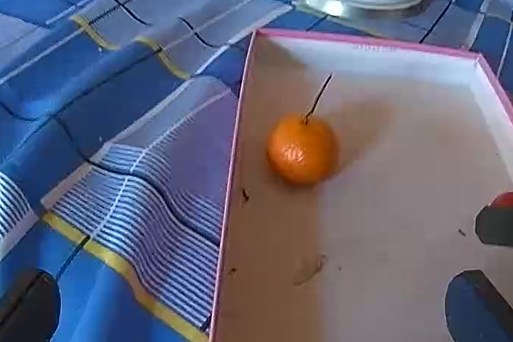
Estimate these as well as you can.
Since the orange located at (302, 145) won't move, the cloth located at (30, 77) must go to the right in the image to meet it.
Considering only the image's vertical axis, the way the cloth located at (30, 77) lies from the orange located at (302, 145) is up.
